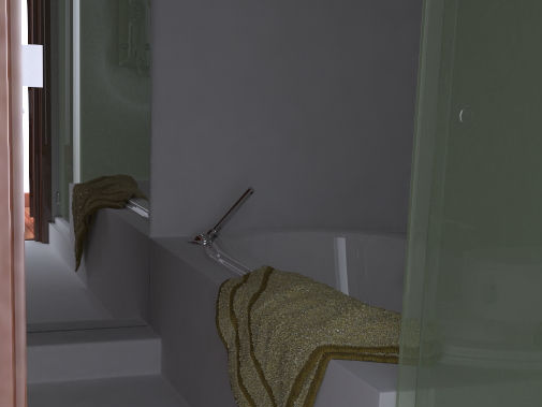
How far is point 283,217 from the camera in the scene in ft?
11.7

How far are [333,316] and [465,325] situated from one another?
0.59 metres

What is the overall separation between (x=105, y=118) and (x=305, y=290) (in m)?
1.24

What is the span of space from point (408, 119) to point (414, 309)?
2055mm

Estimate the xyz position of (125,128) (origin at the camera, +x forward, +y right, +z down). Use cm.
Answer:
(330, -50, -26)

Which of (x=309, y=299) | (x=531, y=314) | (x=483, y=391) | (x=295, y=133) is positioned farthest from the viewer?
(x=295, y=133)

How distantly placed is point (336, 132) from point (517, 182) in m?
2.16

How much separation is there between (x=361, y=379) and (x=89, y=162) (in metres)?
1.70

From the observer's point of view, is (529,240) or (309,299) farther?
(309,299)

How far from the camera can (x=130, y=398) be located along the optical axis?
9.88 feet

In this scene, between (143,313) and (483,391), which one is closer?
(483,391)

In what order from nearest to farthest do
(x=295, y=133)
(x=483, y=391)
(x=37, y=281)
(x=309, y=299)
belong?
1. (x=483, y=391)
2. (x=309, y=299)
3. (x=37, y=281)
4. (x=295, y=133)

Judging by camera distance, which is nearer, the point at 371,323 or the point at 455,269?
the point at 455,269

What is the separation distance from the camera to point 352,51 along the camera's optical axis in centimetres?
359

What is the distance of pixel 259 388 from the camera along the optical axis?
7.36ft

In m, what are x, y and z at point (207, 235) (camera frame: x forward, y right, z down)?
(3.31, -0.22, 0.11)

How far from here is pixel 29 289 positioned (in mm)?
3248

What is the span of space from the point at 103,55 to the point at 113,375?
3.56 ft

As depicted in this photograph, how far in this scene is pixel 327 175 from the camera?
143 inches

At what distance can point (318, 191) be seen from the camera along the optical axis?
362 cm

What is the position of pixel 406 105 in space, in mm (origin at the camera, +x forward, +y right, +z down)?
(3703, 520, -373)

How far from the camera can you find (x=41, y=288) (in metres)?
3.26

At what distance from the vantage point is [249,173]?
138 inches
